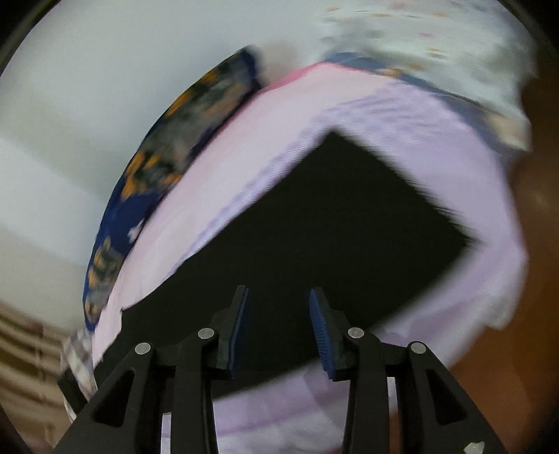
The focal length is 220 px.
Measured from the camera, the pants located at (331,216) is 183mm away.
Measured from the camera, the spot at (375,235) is 153mm away.
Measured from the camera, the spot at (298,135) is 268mm away.
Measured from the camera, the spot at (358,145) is 196mm away.
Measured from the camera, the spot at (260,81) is 422mm away.
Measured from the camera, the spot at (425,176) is 145mm away.
